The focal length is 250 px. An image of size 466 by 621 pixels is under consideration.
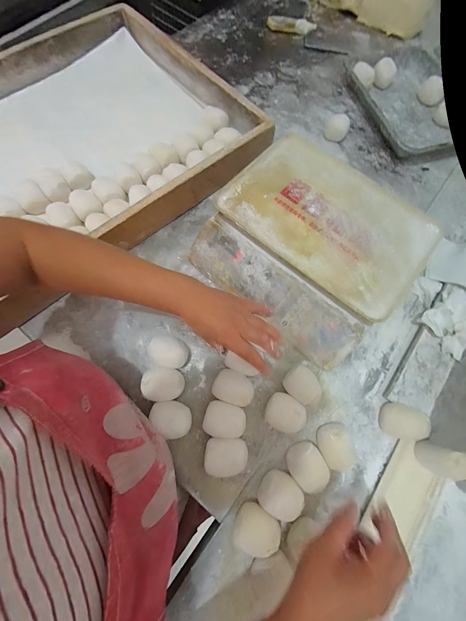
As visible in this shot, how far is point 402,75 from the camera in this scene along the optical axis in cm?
68.7

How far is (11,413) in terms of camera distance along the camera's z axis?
0.20 m

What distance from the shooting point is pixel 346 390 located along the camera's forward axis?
0.43 m

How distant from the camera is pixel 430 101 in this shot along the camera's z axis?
0.66 meters

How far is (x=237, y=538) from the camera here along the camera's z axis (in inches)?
12.99

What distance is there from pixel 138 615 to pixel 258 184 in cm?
55.3

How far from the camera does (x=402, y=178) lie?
1.907 ft

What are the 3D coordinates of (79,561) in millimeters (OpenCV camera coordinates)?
(-119, 196, 193)

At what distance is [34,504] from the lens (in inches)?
7.49

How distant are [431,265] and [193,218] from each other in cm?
49.7

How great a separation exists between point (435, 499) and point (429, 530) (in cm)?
4.4

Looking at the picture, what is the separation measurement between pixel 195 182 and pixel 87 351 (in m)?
0.37

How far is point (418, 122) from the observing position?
648 millimetres

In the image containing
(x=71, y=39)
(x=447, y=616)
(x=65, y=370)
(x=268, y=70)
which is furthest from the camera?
(x=268, y=70)

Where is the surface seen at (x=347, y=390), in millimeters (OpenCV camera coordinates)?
(198, 139, 430)

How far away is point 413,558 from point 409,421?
0.615ft

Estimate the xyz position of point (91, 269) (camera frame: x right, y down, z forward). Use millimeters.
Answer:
(-169, -49, 296)

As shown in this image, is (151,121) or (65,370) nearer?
(65,370)

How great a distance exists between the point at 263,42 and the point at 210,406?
3.363ft

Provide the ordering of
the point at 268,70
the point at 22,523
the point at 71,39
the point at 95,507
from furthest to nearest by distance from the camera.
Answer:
the point at 268,70, the point at 71,39, the point at 95,507, the point at 22,523

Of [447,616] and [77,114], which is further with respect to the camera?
[77,114]

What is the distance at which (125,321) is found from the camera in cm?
45.5

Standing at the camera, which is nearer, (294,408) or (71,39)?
(294,408)
